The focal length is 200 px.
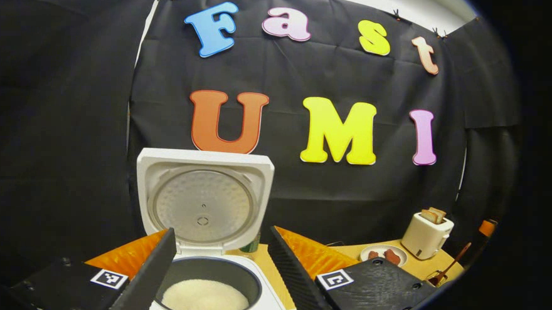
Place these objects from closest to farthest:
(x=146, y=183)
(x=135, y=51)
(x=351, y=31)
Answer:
(x=146, y=183), (x=135, y=51), (x=351, y=31)

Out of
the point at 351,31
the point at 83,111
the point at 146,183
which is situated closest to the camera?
the point at 146,183

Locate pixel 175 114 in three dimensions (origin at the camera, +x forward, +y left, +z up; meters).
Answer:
(0.747, 0.415, 0.192)

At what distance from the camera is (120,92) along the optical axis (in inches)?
24.10

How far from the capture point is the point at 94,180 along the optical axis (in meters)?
0.53

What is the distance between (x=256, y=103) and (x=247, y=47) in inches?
11.93

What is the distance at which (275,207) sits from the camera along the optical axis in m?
0.78

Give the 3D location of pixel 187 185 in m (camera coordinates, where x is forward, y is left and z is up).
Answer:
(0.279, 0.133, -0.054)

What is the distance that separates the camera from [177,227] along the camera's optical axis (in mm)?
302

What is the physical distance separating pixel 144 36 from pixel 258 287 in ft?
3.94

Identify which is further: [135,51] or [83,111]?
[135,51]

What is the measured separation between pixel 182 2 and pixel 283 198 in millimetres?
1278

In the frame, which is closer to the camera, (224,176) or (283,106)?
(224,176)

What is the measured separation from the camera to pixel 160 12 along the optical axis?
2.261ft

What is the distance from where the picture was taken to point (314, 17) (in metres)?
0.77

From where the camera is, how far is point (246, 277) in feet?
1.00

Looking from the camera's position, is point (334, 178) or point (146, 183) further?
point (334, 178)

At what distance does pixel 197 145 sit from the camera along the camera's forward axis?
759mm

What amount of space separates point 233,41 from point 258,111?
1.330 ft

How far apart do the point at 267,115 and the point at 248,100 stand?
0.10 meters

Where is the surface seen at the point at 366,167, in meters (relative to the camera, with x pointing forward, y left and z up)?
(0.793, -0.390, -0.063)

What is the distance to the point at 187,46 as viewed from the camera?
738 mm

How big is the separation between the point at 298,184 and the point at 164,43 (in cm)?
97.4
